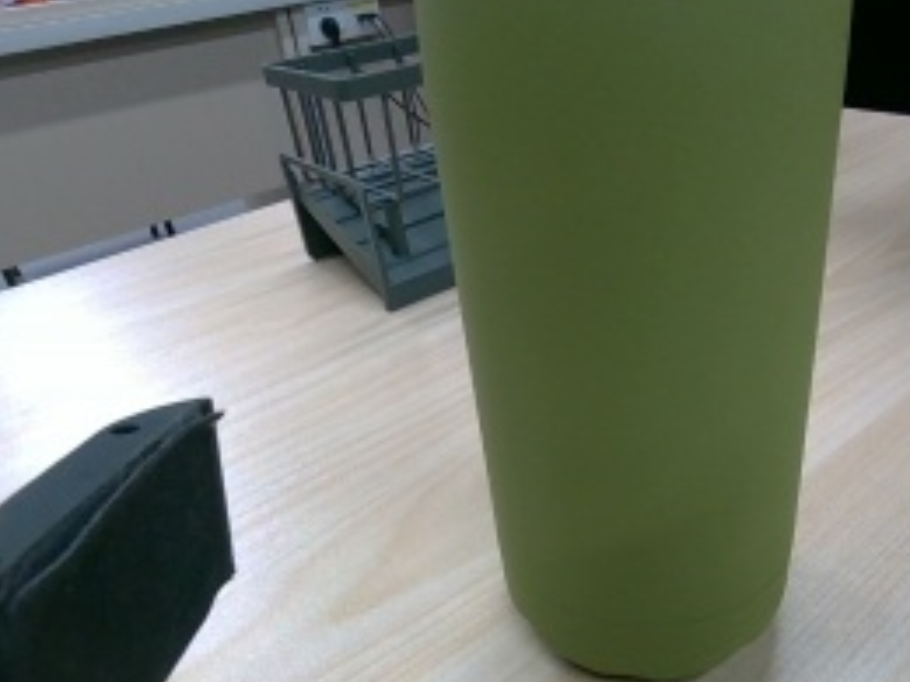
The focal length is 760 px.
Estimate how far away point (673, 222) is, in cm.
11.4
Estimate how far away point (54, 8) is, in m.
1.309
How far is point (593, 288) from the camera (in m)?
0.120
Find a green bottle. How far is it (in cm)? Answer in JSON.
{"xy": [635, 68], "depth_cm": 10.2}
